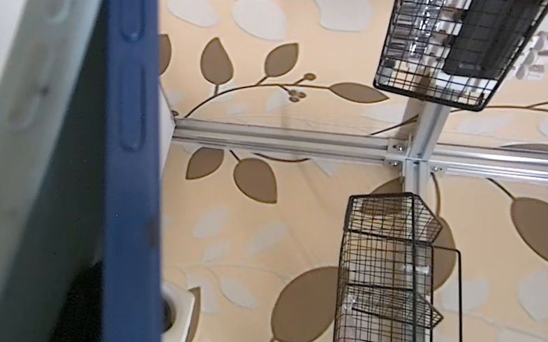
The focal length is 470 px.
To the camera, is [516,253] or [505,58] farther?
[516,253]

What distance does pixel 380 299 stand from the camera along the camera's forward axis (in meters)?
0.724

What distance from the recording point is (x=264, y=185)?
878 millimetres

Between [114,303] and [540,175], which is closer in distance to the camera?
[114,303]

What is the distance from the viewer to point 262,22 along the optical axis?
2.164ft

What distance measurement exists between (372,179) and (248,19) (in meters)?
0.358

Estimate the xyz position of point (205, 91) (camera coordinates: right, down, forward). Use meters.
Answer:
(-0.121, -0.131, 0.815)

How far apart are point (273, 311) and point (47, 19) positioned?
0.760 m

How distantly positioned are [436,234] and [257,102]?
0.322 metres

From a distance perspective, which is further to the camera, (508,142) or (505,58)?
(508,142)

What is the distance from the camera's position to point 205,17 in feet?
2.167

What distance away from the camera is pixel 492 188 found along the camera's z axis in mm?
856

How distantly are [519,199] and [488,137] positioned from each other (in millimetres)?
98

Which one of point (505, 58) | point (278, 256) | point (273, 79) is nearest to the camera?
point (505, 58)

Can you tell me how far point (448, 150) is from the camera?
0.857 m

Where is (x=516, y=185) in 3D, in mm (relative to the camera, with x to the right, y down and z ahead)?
(348, 16, 860)

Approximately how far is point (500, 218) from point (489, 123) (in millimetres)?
137

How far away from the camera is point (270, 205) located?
862 millimetres

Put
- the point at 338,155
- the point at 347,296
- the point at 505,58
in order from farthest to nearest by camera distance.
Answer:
the point at 338,155, the point at 347,296, the point at 505,58

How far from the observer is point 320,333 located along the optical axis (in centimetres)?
76.9

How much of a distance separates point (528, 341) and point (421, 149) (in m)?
0.272

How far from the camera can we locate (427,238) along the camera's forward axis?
79.5 centimetres

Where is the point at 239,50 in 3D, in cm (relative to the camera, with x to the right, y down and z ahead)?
(-5.6, -17.1, 71.7)
